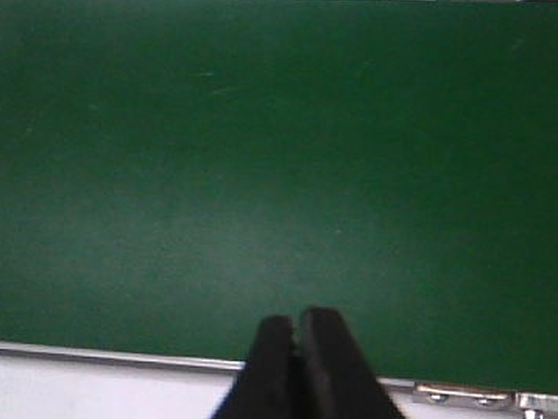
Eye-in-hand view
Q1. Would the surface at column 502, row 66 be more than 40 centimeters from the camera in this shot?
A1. no

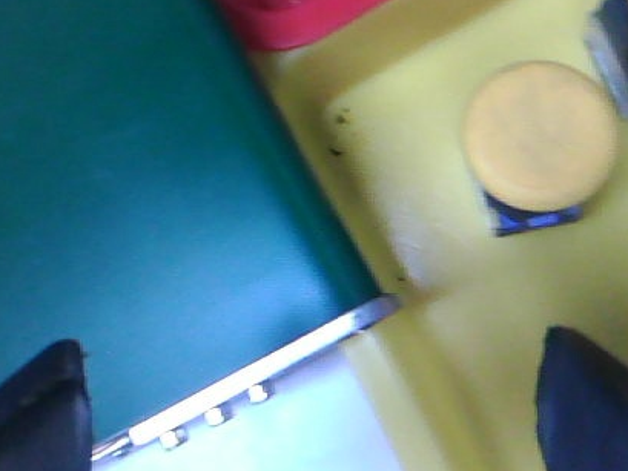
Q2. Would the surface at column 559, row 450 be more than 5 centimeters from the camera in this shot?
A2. yes

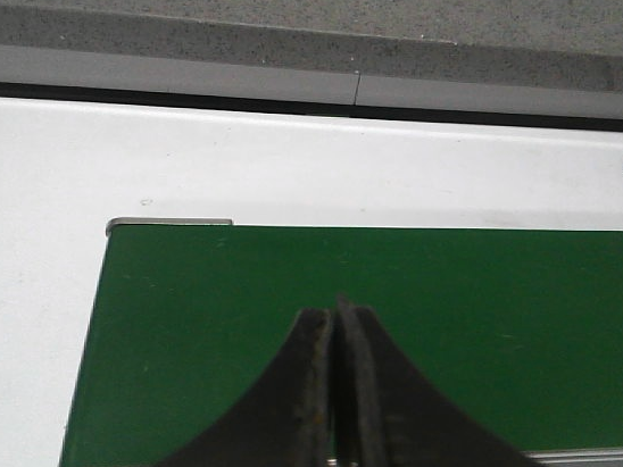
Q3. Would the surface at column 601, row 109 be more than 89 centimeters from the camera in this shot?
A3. no

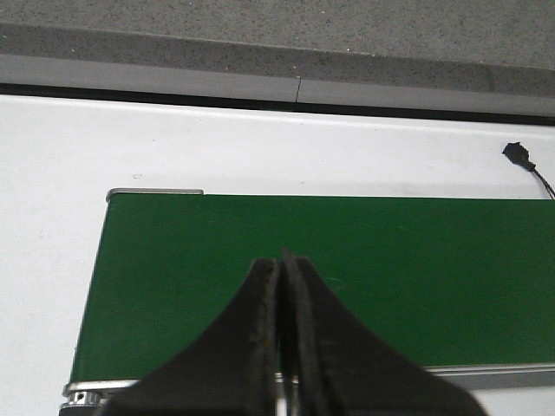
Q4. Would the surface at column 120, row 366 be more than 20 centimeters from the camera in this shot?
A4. yes

